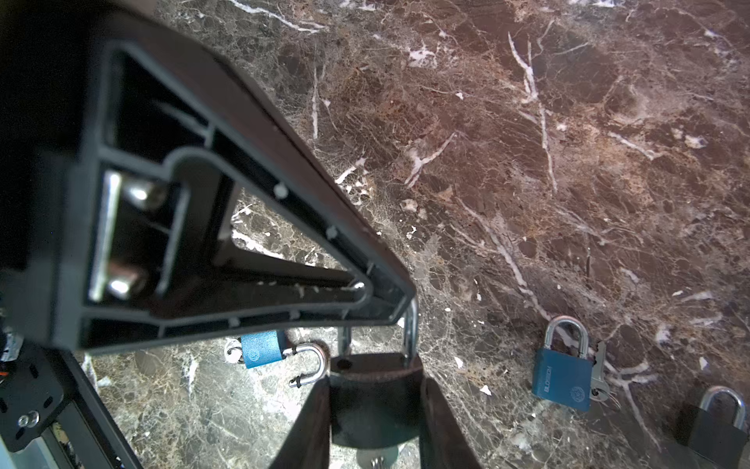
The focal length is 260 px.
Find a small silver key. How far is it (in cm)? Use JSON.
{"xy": [600, 388], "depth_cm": 20.2}
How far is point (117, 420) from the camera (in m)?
0.248
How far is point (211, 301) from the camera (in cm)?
6.9
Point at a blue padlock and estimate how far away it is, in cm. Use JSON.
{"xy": [561, 385], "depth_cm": 19.8}
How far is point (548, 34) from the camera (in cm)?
27.3
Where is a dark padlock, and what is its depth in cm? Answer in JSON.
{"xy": [376, 407], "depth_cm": 8.4}
